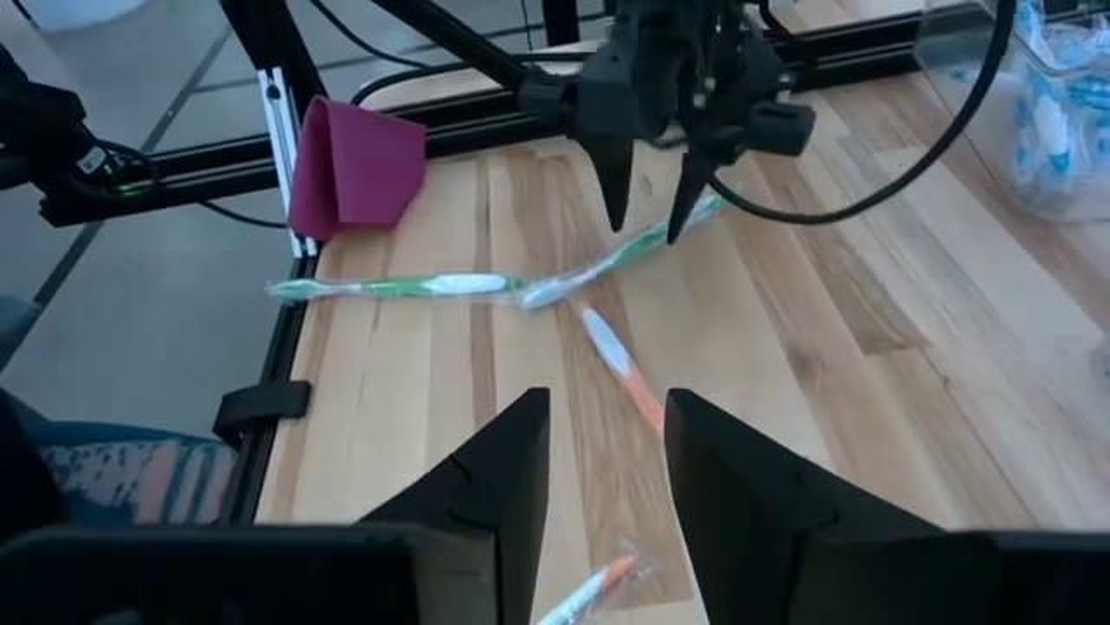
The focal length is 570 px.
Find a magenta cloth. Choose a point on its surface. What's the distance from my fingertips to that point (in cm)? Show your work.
Where the fingertips would meet: at (610, 410), depth ~ 10.9 cm
Magenta cloth: at (359, 150), depth ~ 44.5 cm
Ahead = object depth - fingertip depth = 44.5 - 10.9 = 33.6 cm
Right of the fingertips ~ -16.5 cm
Down from the fingertips ~ -14.9 cm
Distance = sqrt(ahead**2 + right**2 + down**2) = sqrt(33.6**2 + (-16.5)**2 + (-14.9)**2) = 40.3 cm
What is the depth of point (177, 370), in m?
1.508
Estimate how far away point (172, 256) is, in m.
1.844
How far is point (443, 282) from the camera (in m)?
0.410
